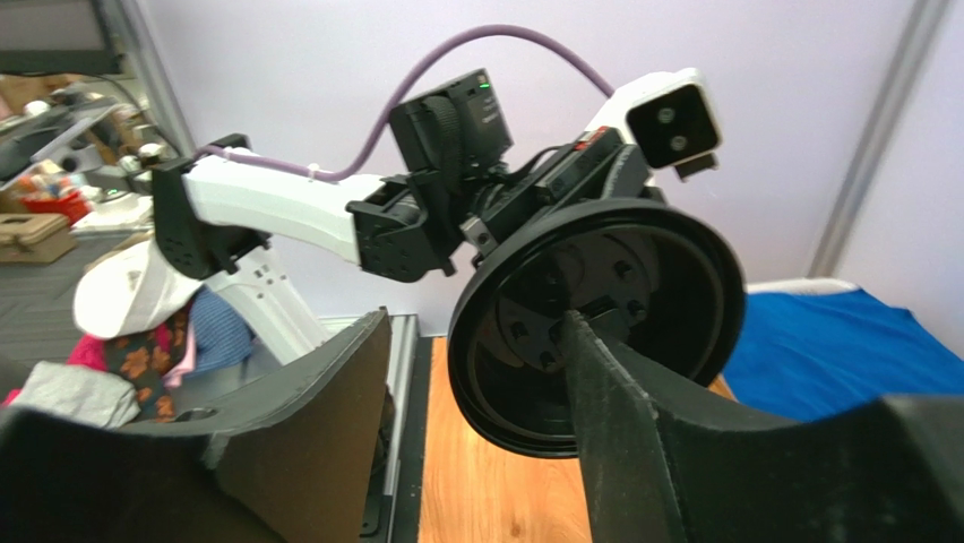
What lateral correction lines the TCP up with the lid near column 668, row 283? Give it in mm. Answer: Something like 60 millimetres right.
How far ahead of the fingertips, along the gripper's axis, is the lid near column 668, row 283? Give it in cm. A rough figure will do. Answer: 1 centimetre more.
